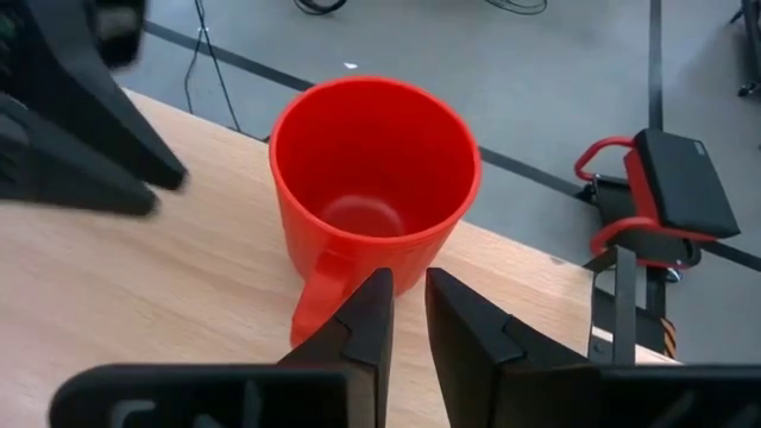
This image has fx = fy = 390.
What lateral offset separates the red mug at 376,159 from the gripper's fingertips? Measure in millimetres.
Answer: 12mm to the left to line up with the red mug at 376,159.
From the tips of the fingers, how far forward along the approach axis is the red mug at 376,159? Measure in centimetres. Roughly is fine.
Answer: 12cm ahead.
